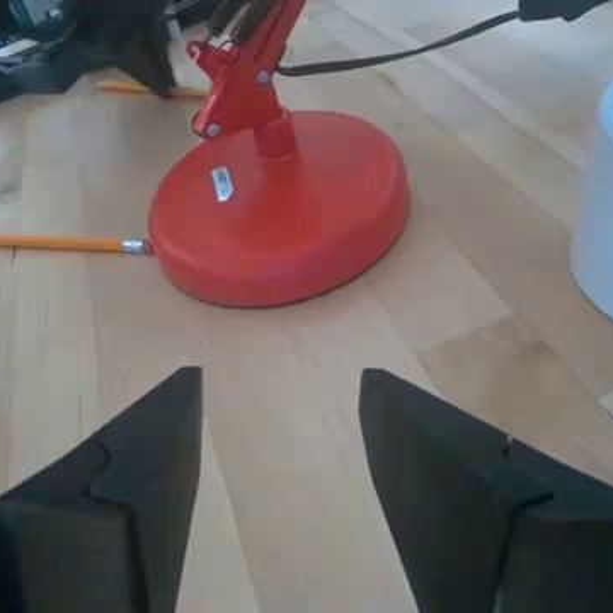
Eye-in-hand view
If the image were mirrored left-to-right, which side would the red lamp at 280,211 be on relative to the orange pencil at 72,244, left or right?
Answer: left
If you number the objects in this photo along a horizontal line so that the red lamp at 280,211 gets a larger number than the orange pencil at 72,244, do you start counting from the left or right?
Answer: left
